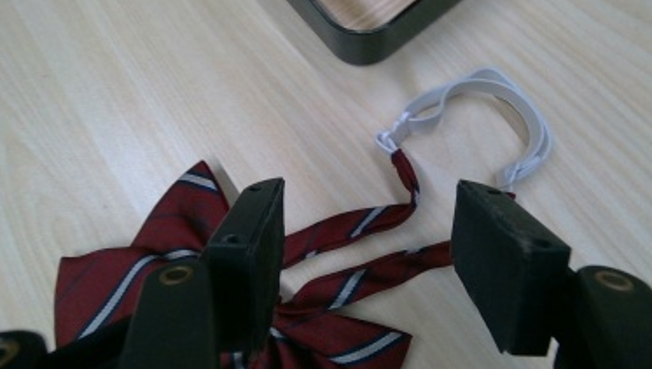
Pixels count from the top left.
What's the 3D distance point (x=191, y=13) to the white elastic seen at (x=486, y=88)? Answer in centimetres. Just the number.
16
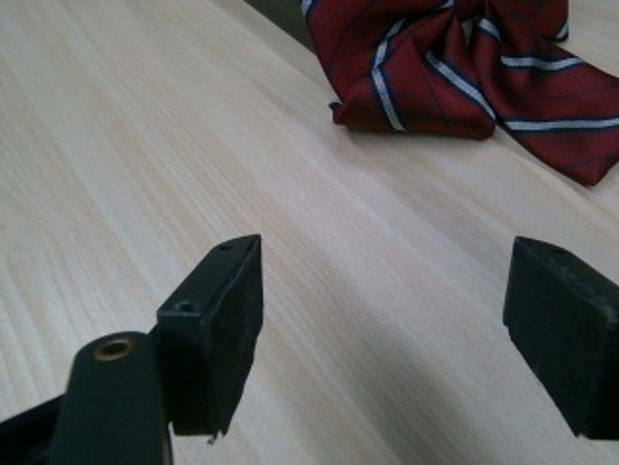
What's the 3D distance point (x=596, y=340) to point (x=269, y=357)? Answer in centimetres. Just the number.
10
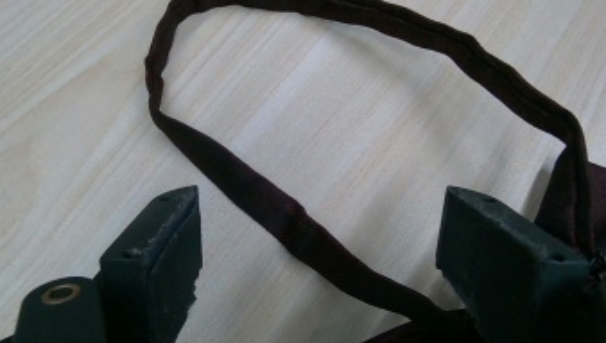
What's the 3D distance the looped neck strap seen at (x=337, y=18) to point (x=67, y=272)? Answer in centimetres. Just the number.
14
